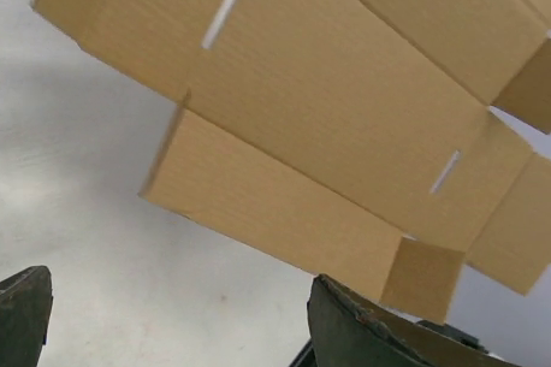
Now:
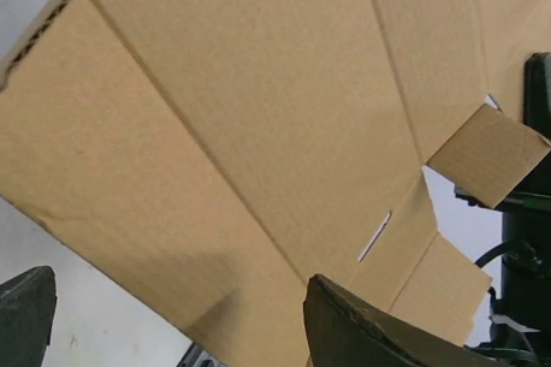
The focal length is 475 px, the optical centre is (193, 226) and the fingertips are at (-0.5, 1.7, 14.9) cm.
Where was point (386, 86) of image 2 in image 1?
[418, 67]
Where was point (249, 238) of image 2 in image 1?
[317, 197]
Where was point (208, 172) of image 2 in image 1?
[275, 167]
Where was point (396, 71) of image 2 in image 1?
[426, 53]
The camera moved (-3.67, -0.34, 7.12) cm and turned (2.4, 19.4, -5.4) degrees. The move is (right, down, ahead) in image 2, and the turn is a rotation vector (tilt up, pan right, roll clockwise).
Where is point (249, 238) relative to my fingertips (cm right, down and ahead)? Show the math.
In image 1: (317, 197)
Lens distortion: small
Without the rotation = (317, 197) rotated by (-2.4, -19.4, 5.4) degrees = (155, 222)
Parallax in x = 155 - 249 = -94 px
Pixels from centre = 155 - 193 = -38 px
Depth = (focal length * move right - pixels from centre * move ahead) / parallax = (475 * (-3.67) - (-38) * 7.12) / (-94) = (-1743.25 - (-270.56)) / (-94) = -1472.69 / (-94) = 15.7 cm
Right of the camera = (x - centre x) * depth / focal length = (249 - 193) * 15.7 / 475 = 1.9 cm
Down from the camera = (y - centre y) * depth / focal length = (238 - 226) * 15.7 / 475 = 0.4 cm
From the fingertips = (right, down, depth) - fingertips = (1.9, 0.4, 15.7) - (-0.5, 1.7, 14.9) = (2.4, -1.3, 0.8) cm
Between the fingers? maybe
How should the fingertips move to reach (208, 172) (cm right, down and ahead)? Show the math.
In image 1: (275, 167)
Lens distortion: small
Without the rotation = (275, 167) rotated by (-2.4, -19.4, 5.4) degrees = (117, 188)
Parallax in x = 117 - 208 = -91 px
Pixels from centre = 117 - 193 = -76 px
Depth = (focal length * move right - pixels from centre * move ahead) / parallax = (475 * (-3.67) - (-76) * 7.12) / (-91) = (-1743.25 - (-541.12)) / (-91) = -1202.13 / (-91) = 13.2 cm
Right of the camera = (x - centre x) * depth / focal length = (208 - 193) * 13.2 / 475 = 0.4 cm
Down from the camera = (y - centre y) * depth / focal length = (172 - 226) * 13.2 / 475 = -1.5 cm
From the fingertips = (right, down, depth) - fingertips = (0.4, -1.5, 13.2) - (-0.5, 1.7, 14.9) = (0.9, -3.2, -1.7) cm
Between the fingers? no
